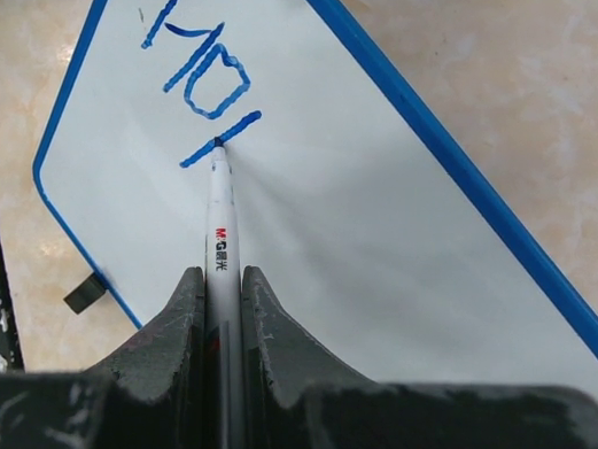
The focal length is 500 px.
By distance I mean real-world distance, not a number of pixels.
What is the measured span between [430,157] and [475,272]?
0.036m

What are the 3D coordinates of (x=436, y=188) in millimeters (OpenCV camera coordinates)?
(37, -10, 141)

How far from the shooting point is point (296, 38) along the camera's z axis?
144mm

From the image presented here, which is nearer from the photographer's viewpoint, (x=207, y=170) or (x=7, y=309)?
(x=207, y=170)

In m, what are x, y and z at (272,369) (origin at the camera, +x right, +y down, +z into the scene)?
(-0.004, 0.022, 0.075)

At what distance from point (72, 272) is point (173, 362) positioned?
10.06 inches

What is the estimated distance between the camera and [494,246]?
14.1 centimetres

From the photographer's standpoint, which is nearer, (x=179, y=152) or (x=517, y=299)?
(x=517, y=299)

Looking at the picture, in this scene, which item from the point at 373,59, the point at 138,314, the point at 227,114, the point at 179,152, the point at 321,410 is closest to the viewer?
the point at 321,410

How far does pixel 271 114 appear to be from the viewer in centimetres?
16.2

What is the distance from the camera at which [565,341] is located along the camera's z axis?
0.144 m

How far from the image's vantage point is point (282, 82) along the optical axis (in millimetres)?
154

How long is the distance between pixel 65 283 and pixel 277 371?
0.269m

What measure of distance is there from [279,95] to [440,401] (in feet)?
0.440

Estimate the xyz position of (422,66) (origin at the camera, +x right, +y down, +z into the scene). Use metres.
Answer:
(0.076, -0.098, 0.314)

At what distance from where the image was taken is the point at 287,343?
8.9 cm

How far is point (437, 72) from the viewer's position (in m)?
0.315

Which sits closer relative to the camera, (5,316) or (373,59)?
(373,59)

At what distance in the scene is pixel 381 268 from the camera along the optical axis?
165 mm

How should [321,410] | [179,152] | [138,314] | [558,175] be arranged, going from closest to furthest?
[321,410] → [179,152] → [138,314] → [558,175]

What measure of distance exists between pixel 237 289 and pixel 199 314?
0.073 ft

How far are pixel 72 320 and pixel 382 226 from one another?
23.0 centimetres

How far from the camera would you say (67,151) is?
242 millimetres
